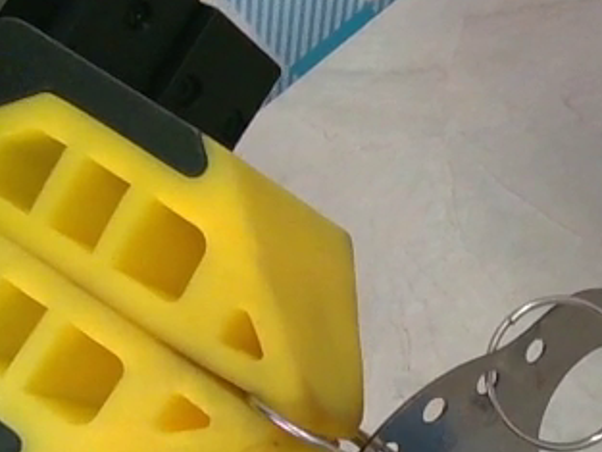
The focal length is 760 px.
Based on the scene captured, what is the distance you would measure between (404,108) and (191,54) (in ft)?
1.123

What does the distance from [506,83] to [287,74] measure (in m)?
0.277

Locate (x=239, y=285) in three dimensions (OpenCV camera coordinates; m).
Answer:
(-0.007, 0.007, 0.094)

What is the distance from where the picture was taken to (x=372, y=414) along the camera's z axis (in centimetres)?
34.2

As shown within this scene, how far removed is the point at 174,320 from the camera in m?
0.095

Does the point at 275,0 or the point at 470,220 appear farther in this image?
the point at 275,0

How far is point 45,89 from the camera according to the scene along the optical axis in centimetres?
10.7

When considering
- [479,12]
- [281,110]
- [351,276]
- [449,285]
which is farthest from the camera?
[281,110]

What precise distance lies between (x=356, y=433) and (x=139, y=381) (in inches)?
1.11

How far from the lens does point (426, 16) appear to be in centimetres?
53.5

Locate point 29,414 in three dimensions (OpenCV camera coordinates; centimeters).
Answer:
(-3.4, 2.4, 9.8)

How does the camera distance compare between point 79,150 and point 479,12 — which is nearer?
point 79,150

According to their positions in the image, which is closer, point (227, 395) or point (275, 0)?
point (227, 395)

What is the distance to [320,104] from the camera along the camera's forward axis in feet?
1.836

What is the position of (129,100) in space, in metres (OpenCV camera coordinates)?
(-0.022, -0.016, 0.103)

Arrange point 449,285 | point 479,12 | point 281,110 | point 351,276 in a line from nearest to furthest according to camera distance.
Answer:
1. point 351,276
2. point 449,285
3. point 479,12
4. point 281,110

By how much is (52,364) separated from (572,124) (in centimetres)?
32.7

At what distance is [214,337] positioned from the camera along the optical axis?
9.3 centimetres

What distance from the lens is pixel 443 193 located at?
406 mm

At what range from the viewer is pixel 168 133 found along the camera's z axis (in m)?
0.100

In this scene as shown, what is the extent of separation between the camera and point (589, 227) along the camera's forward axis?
324 mm

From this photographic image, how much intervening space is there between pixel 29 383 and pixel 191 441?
23 millimetres

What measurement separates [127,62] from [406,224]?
0.278m
